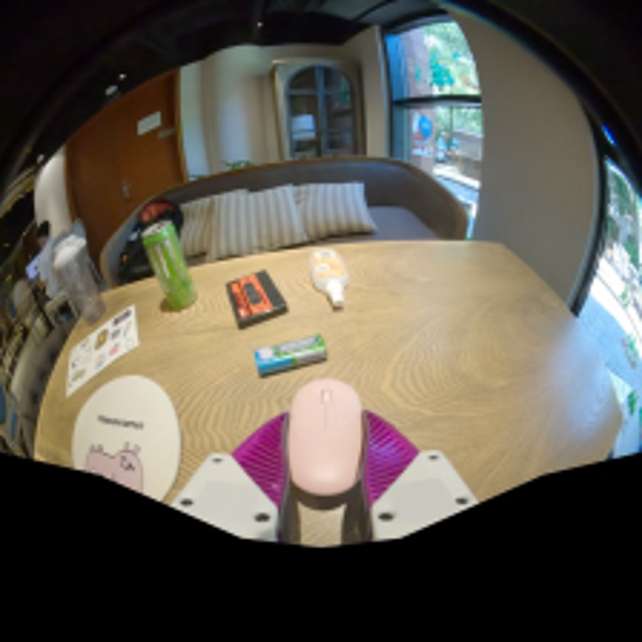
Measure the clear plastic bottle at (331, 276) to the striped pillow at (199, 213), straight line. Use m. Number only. 1.127
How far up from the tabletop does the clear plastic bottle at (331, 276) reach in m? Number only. 0.025
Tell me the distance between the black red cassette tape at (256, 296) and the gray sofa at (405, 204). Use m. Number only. 1.182
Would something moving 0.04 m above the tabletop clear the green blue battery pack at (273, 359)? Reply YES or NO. YES
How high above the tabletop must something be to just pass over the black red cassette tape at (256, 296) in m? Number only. 0.017
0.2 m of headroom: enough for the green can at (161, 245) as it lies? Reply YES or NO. YES
